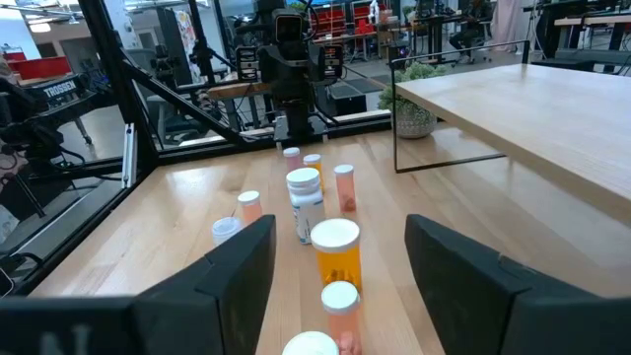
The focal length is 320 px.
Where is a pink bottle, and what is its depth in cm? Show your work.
Pixel: (342, 171)
Edges: (343, 164), (346, 211)
Span in pixels = sqrt((346 - 343)^2 + (211 - 164)^2) = 47 px
Real span ≈ 6.6 cm
Depth = focal length * real span / span in pixels = 320 * 6.6 / 47 = 44.9 cm
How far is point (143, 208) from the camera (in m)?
0.557
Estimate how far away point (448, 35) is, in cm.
451.4
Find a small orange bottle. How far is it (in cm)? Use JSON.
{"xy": [340, 295], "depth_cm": 22.8}
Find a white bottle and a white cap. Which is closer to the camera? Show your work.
White bottle: at (303, 177), depth ≈ 36.9 cm
White cap: at (333, 232), depth ≈ 29.3 cm
Depths: 29.3 < 36.9
Closer to the camera: white cap
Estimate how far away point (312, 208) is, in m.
0.373
